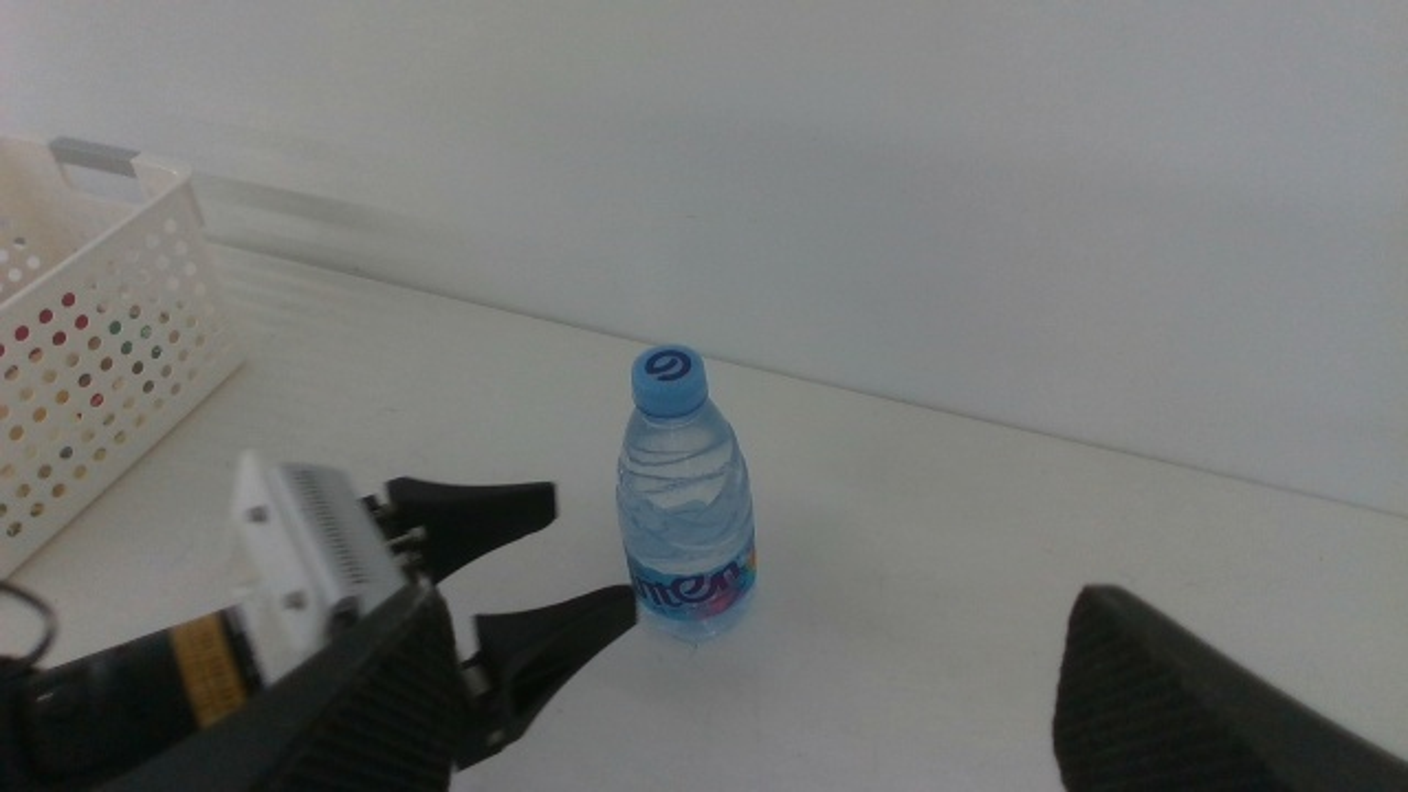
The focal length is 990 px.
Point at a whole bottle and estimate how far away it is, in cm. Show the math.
Location: (687, 504)
Edges: (616, 499), (750, 484)
Apparent size = sqrt((750 - 616)^2 + (499 - 484)^2) = 135 px
True size ≈ 6.2 cm
Distance = focal length * true size / apparent size = 990 * 6.2 / 135 = 45.5 cm
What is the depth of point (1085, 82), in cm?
46.6
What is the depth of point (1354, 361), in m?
0.507
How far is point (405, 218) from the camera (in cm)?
73.3
